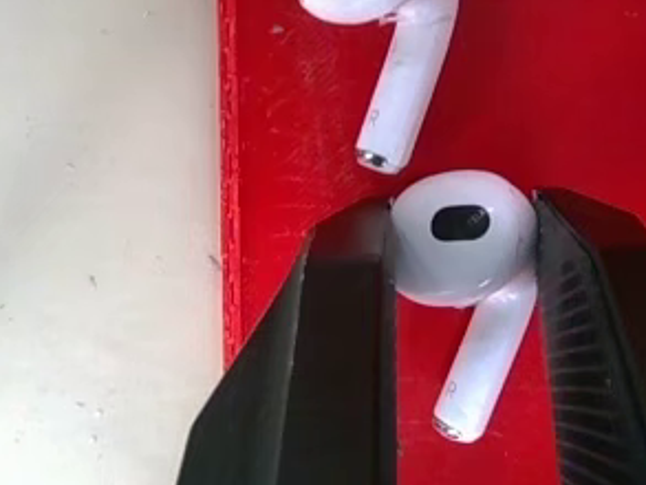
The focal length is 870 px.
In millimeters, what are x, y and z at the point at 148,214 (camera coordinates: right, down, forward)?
(-23, -4, 123)

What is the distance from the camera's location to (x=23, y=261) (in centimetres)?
12.4

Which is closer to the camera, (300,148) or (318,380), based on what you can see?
(318,380)

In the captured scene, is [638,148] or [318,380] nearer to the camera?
[318,380]

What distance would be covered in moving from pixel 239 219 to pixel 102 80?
0.087ft

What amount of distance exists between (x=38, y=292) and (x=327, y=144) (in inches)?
1.77

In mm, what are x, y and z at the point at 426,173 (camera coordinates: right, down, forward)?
(14, -9, 114)

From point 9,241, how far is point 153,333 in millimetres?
23

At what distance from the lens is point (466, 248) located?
96 millimetres

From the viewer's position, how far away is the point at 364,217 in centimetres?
9.1

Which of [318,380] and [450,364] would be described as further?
[450,364]

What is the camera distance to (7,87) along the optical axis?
120 millimetres

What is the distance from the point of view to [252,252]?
11.8 centimetres

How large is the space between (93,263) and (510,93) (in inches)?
2.41

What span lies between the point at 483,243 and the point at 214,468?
4.2 cm

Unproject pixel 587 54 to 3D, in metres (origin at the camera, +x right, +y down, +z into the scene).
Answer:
(0.035, -0.025, 0.111)

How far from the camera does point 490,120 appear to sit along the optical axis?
11.3 centimetres

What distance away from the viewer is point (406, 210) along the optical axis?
0.320 ft

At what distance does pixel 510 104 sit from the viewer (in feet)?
0.369

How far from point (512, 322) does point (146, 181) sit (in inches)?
2.07

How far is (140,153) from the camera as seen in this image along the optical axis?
12.1 cm
